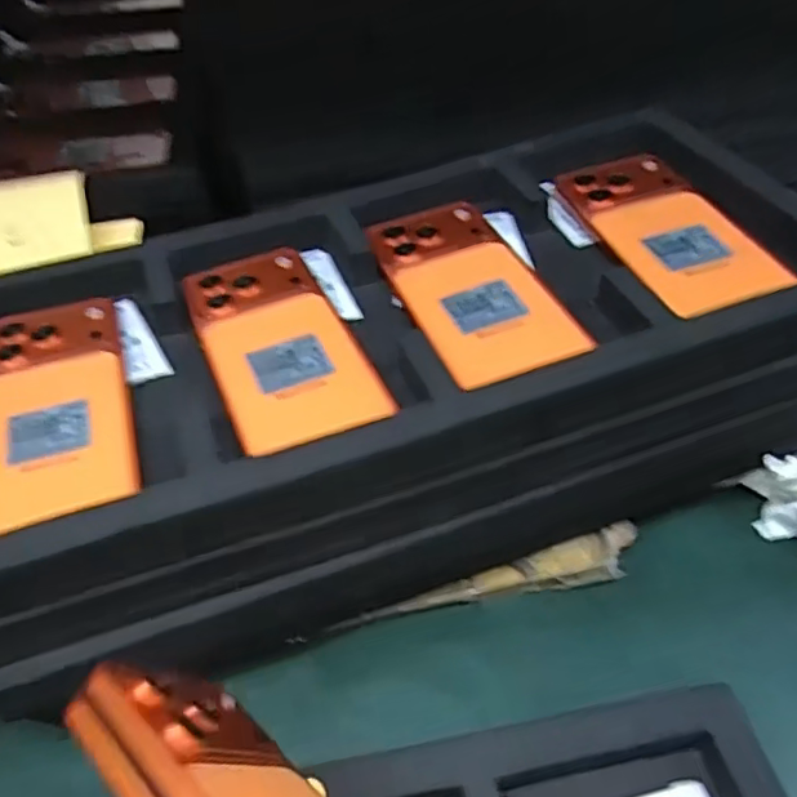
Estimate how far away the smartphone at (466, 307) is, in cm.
41.6
